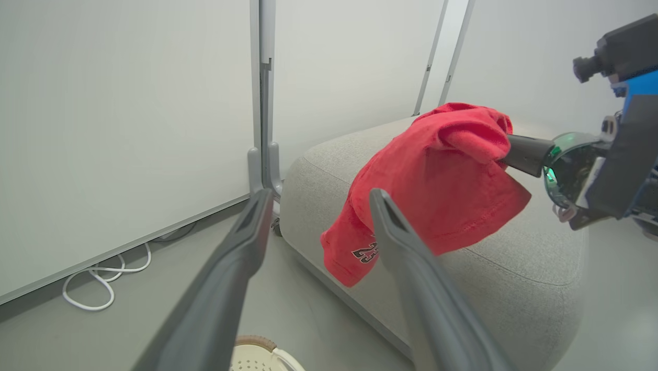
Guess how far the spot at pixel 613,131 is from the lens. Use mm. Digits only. 131
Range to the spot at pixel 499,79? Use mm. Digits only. 1165
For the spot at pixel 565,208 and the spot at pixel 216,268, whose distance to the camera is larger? spot at pixel 565,208
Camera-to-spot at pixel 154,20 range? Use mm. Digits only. 494
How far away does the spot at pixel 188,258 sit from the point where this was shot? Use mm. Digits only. 723
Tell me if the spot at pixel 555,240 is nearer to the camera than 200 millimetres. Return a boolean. false
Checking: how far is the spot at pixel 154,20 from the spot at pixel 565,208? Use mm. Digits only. 702
